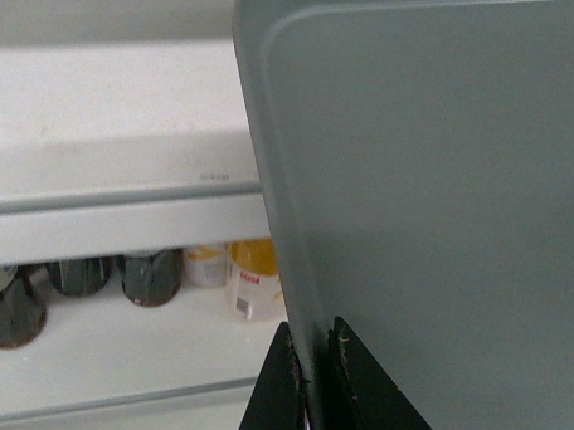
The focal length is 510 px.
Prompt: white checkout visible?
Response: No

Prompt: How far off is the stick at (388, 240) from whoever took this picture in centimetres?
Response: I don't see a stick.

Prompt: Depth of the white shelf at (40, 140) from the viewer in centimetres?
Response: 27.5 cm

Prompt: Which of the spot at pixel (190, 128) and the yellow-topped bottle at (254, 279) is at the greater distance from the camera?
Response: The yellow-topped bottle at (254, 279)

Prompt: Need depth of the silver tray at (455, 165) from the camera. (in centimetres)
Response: 12.6 cm

